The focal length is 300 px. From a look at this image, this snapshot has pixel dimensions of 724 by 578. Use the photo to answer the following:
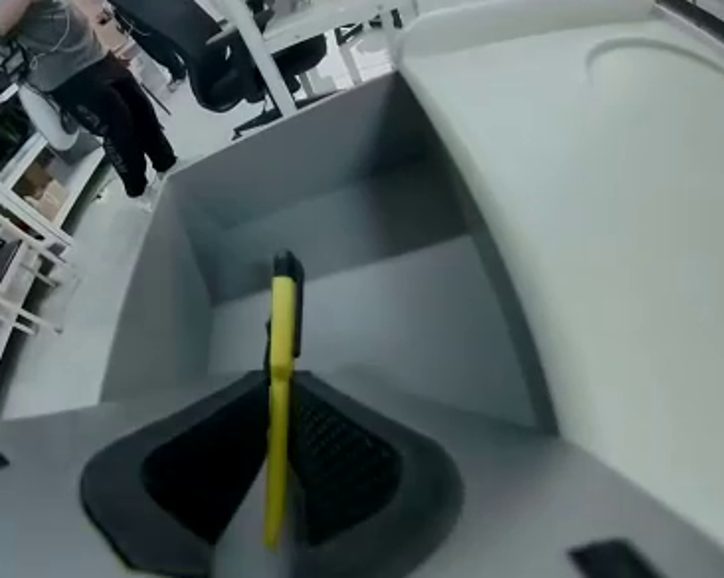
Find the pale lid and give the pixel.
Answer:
[667,226]

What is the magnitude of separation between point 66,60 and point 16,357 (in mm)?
1630

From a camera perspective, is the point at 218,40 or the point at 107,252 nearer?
the point at 218,40

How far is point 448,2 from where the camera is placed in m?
1.72

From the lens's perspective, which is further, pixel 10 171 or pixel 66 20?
pixel 10 171

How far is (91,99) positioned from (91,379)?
116.0cm

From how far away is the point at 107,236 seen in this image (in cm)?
126.2

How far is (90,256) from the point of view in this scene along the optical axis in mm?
1222

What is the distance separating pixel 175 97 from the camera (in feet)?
6.64

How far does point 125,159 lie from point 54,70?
0.50 meters

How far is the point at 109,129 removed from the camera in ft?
2.66

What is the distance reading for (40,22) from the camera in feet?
1.17

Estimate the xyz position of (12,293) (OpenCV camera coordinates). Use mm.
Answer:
(-1879, 155, 945)

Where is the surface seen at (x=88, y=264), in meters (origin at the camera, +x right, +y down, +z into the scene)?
(-1.492, -0.067, 1.193)

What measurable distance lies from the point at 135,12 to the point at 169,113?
1.78m

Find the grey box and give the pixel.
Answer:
(234,226)

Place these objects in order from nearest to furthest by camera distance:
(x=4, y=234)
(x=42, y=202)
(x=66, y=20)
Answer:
1. (x=66, y=20)
2. (x=4, y=234)
3. (x=42, y=202)

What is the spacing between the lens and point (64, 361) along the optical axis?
93.2 cm

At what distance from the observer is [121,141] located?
887 millimetres

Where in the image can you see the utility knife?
(281, 333)
